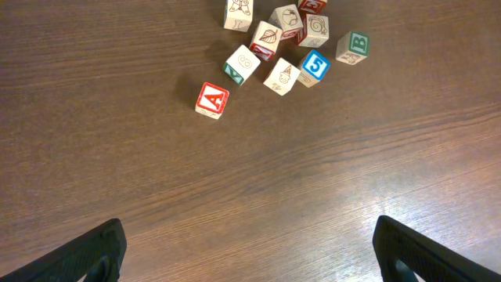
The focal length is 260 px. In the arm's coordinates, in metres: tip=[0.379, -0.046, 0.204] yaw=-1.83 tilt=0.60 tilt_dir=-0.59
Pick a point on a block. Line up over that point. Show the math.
Block: pixel (352, 51)
Spot straight below the gripper: (211, 188)
Error right in the picture ≈ 0.176 m
Error up in the picture ≈ 0.177 m
Picture right, in the arm's axes = (cos(yaw), sin(yaw)) = (cos(-1.83), sin(-1.83)) = (-0.256, -0.967)
Picture up, in the arm's axes = (-sin(yaw), cos(yaw)) = (0.967, -0.256)
Move = error right × picture right + error up × picture up = 0.176 × (-0.256, -0.967) + 0.177 × (0.967, -0.256) = (0.126, -0.216) m
New position = tip + move = (0.379, -0.046) + (0.126, -0.216) = (0.505, -0.262) m
Length of the move = √(0.126² + (-0.216)²) = 0.250 m
Lined up before the move (within 0.02 m)? 0.250 ≥ 0.02, so no
